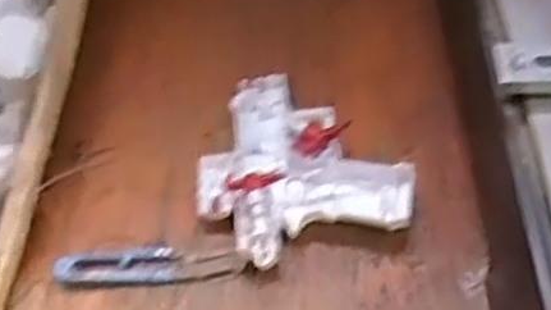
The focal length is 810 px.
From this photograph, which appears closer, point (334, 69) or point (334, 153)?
point (334, 153)

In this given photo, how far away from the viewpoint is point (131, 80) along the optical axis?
59.3 cm

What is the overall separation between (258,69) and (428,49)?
0.126 meters

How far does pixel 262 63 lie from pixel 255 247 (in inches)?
7.57

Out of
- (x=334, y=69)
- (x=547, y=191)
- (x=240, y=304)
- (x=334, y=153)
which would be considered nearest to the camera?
(x=547, y=191)

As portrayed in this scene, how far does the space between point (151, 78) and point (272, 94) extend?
3.74 inches

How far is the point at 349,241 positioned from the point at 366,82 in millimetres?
147

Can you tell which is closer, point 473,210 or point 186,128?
point 473,210

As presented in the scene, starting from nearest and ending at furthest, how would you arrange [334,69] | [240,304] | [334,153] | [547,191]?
[547,191] → [240,304] → [334,153] → [334,69]

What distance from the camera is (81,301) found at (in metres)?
0.473

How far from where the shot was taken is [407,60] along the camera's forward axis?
23.33 inches

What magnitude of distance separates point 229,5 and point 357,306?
0.937ft

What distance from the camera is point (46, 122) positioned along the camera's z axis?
0.514 metres

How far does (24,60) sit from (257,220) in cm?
20.5

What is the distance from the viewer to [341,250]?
1.611ft

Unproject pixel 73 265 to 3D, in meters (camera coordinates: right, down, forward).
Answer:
(-0.119, 0.066, 0.483)

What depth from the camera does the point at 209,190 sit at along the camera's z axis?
0.508 m

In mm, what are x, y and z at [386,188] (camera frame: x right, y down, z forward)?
(69, 21, 502)

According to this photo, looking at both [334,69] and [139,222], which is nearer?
[139,222]

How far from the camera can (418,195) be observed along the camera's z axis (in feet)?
1.679

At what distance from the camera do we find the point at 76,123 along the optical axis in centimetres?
55.7

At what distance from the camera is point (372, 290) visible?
0.473m

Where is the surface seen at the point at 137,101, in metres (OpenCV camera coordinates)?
(-0.097, -0.037, 0.580)
